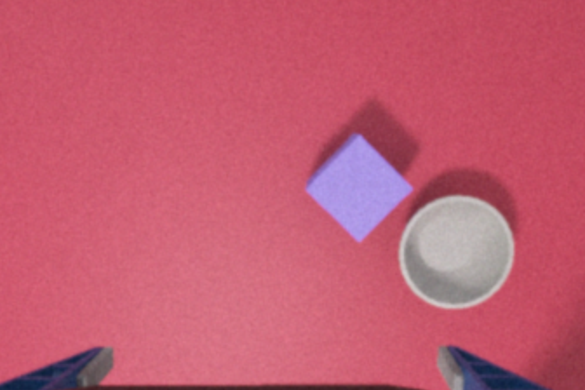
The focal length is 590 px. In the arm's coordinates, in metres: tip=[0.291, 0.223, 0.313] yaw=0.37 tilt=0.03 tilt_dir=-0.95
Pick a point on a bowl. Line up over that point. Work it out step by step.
Bowl: at (457, 251)
Where the gripper would land: (298, 204)
Gap right in the image ≈ 0.125 m
Gap up in the image ≈ -0.035 m
Image right, in the arm's axes = (cos(yaw), sin(yaw)) = (cos(0.37), sin(0.37)) = (0.932, 0.362)
Image up, in the arm's axes = (-sin(yaw), cos(yaw)) = (-0.362, 0.932)
Move = gap right × image right + gap up × image up = 0.125 × (0.932, 0.362) + (-0.035) × (-0.362, 0.932) = (0.129, 0.013) m
Goal = tip + move = (0.291, 0.223) + (0.129, 0.013) = (0.420, 0.236) m
Distance to move = √(0.129² + 0.013²) = 0.130 m
Lined up already (within 0.02 m)? 0.130 ≥ 0.02, so no
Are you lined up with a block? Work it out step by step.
Block: at (357, 187)
Where the gripper would land: (298, 204)
Gap right in the image ≈ 0.042 m
Gap up in the image ≈ 0.020 m
Image right, in the arm's axes = (cos(yaw), sin(yaw)) = (cos(0.37), sin(0.37)) = (0.932, 0.362)
Image up, in the arm's axes = (-sin(yaw), cos(yaw)) = (-0.362, 0.932)
Move = gap right × image right + gap up × image up = 0.042 × (0.932, 0.362) + 0.020 × (-0.362, 0.932) = (0.032, 0.034) m
Goal = tip + move = (0.291, 0.223) + (0.032, 0.034) = (0.323, 0.257) m
Distance to move = √(0.032² + 0.034²) = 0.047 m
Lined up (within 0.02 m)? 0.047 ≥ 0.02, so no
